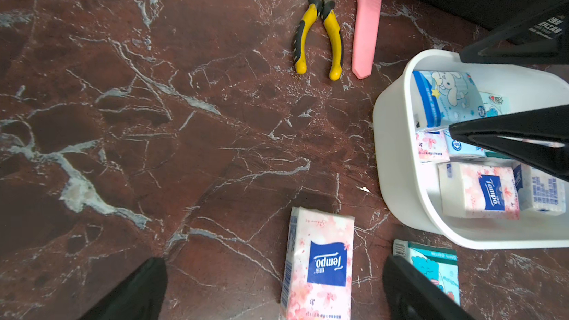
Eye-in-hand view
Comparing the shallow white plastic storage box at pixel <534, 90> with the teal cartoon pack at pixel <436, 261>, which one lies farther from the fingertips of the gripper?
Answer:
The shallow white plastic storage box
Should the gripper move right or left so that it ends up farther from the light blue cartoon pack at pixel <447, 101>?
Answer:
Left
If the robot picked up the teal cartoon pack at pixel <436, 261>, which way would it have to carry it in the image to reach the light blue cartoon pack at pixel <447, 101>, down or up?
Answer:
Up
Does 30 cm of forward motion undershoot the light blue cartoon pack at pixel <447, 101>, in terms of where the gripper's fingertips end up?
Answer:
Nope
